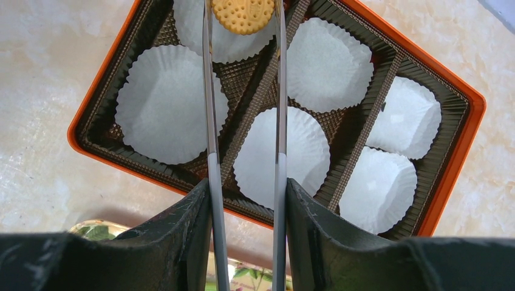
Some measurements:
(1) Which has fewer pixel columns between it and the image's left edge: the paper cup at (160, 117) or the orange cookie?
A) the paper cup
B) the orange cookie
Solution: A)
(2) Would a right-to-left scan of this photo reach the orange cookie before the paper cup?
A) yes
B) no
Solution: A)
(3) If detections are sorted by top-left-origin y in descending order, which comes first, the paper cup or the orange cookie?
A) the orange cookie
B) the paper cup
Solution: B)
